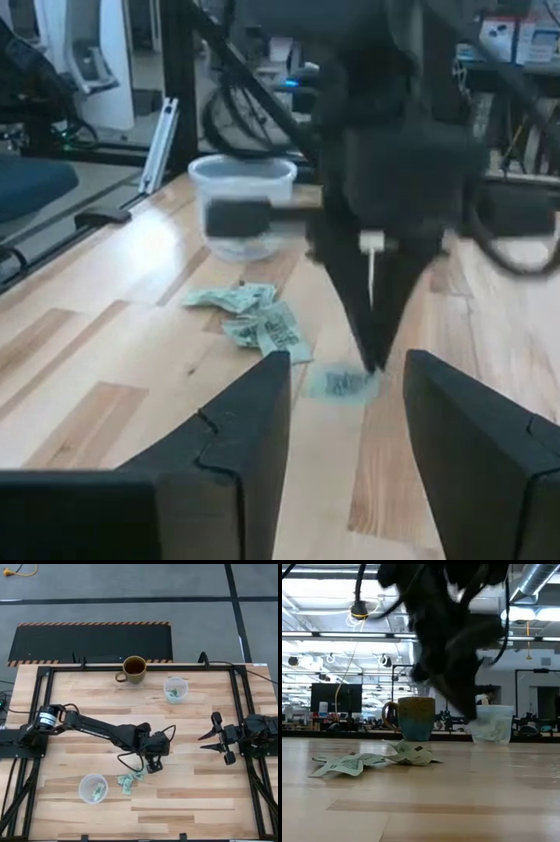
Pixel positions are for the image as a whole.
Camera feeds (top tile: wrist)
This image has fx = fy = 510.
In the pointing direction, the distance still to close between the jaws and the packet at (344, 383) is 19.9 cm.
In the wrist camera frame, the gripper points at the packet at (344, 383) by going down.
